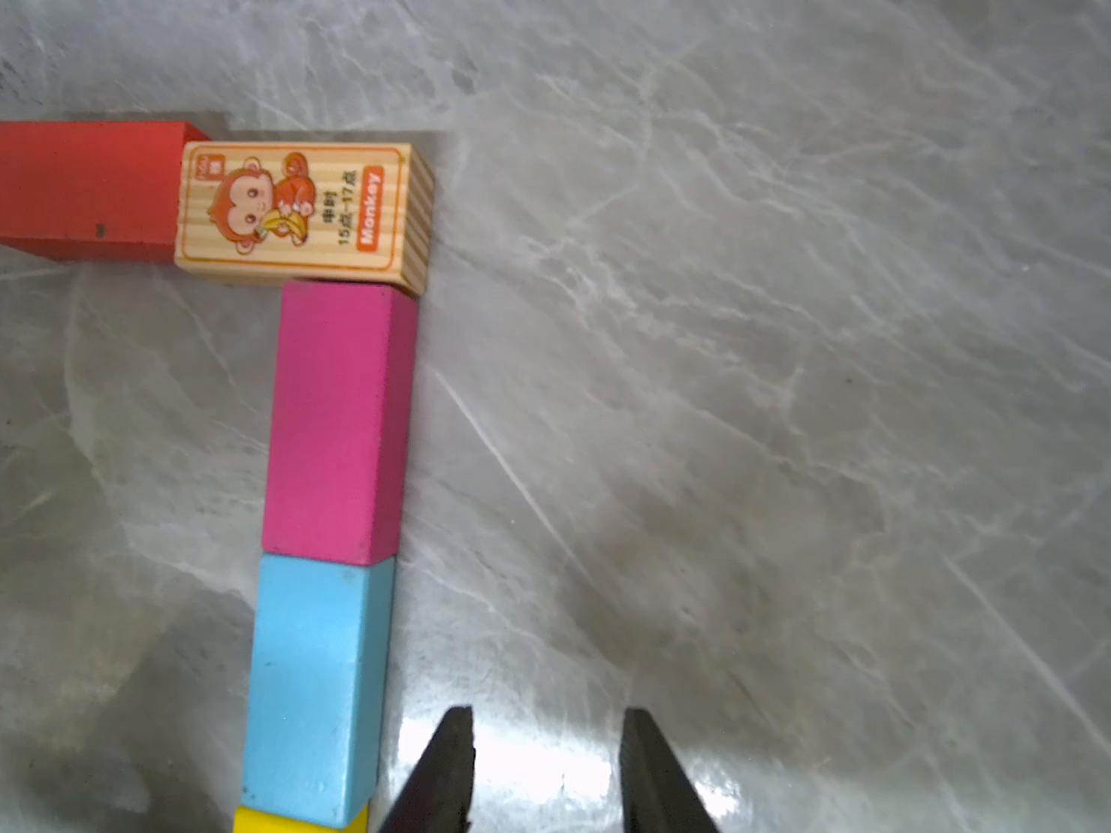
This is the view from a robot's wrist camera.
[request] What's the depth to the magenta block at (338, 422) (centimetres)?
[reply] About 11.8 centimetres
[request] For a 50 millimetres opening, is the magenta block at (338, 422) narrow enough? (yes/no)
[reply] Yes
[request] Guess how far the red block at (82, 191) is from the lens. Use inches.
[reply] About 5.1 inches
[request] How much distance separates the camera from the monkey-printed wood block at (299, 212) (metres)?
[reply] About 0.121 metres
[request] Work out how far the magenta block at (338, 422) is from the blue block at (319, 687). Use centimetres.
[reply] About 5.9 centimetres
